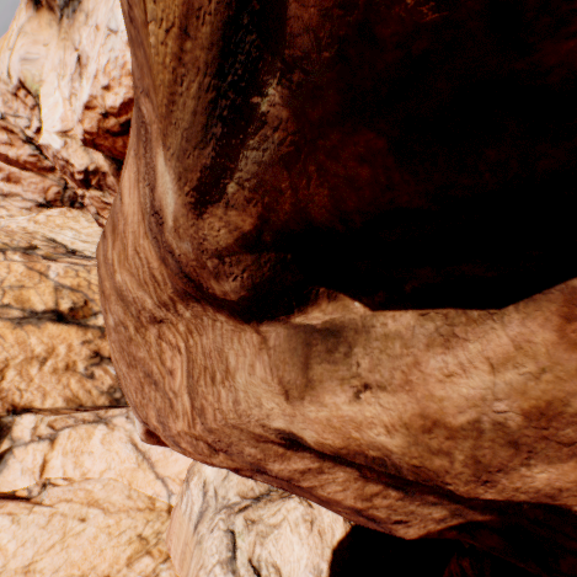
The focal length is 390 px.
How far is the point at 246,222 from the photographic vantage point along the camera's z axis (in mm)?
3303

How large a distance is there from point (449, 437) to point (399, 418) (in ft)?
1.48

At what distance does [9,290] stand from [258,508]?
68.4ft

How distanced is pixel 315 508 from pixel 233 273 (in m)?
14.8

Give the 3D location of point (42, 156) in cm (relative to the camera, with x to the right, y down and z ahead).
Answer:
(-2238, -1190, 3547)

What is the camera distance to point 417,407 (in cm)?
340

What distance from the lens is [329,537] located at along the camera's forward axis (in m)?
15.2

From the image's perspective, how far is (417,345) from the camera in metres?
3.39

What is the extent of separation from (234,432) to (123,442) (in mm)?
18362

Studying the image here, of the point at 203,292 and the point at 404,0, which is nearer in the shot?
the point at 404,0

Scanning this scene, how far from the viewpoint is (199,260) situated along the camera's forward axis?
13.1 feet

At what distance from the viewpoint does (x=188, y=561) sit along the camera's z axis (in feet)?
48.6

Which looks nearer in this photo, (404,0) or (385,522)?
(404,0)

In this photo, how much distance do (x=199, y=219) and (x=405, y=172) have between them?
1.94 meters

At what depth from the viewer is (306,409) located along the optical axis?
14.0 ft

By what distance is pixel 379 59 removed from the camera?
167 cm

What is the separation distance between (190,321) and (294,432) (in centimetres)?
212

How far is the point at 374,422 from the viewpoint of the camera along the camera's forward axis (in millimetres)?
3729

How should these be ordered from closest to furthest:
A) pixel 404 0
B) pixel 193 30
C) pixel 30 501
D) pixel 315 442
pixel 404 0, pixel 193 30, pixel 315 442, pixel 30 501

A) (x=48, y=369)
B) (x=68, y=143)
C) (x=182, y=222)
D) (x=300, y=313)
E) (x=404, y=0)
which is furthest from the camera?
(x=68, y=143)

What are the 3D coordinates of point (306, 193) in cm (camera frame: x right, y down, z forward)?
(13, -66, 278)

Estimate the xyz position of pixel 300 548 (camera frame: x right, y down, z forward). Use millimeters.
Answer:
(448, 9715, 14427)

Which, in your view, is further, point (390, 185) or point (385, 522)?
point (385, 522)
